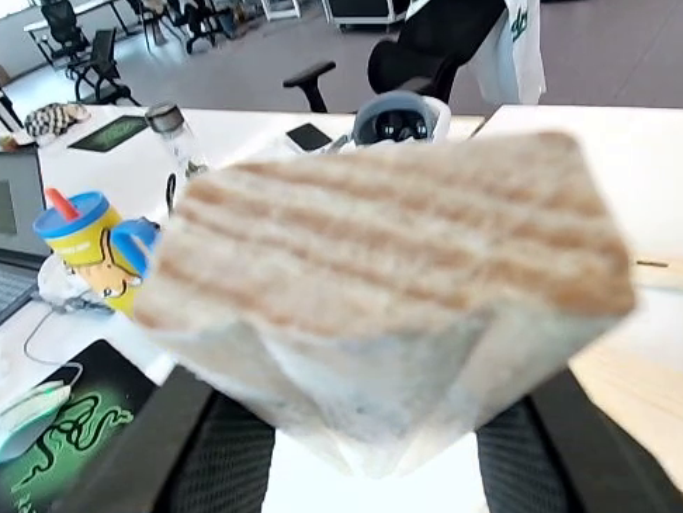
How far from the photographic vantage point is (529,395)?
0.063 m

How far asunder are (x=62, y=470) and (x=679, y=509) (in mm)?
618

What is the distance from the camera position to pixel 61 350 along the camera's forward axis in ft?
2.204

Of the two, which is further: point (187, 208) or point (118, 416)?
point (118, 416)

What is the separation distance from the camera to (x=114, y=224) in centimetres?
52.1

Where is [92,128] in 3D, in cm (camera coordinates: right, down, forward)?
(-87.0, -43.8, 162.3)

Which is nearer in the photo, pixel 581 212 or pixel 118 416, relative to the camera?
pixel 581 212

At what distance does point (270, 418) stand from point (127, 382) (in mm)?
593

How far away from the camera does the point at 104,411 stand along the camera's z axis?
1.797 feet

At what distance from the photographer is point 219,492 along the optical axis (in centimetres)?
6.3

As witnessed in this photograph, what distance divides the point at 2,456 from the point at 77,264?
0.256 meters

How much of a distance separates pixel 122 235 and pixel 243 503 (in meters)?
0.497

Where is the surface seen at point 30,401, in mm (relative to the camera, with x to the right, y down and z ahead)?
(-401, 188, 558)

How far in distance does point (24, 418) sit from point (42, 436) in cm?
3.2

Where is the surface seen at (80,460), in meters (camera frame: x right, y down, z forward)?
(-0.306, 0.240, 0.495)

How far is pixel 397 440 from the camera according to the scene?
7.1 cm

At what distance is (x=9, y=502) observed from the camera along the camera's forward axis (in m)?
0.478

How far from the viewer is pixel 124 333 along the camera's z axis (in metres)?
0.662

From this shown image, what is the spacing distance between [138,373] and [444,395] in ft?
2.030

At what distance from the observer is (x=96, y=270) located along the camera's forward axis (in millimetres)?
530
